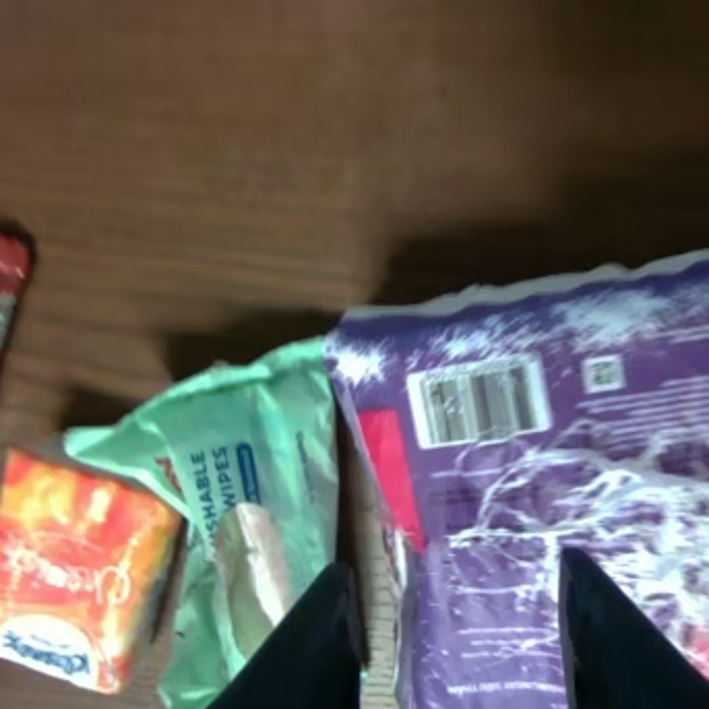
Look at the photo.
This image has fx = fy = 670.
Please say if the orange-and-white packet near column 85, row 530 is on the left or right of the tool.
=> left
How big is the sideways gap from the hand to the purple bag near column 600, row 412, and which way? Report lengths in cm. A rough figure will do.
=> 4cm to the right
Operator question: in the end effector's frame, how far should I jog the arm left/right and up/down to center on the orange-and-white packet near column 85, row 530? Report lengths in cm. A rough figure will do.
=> 11cm to the left and 6cm down
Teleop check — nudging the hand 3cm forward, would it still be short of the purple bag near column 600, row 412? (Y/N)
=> Y
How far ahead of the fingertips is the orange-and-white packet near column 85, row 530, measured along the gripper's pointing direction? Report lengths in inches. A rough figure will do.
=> roughly 4in
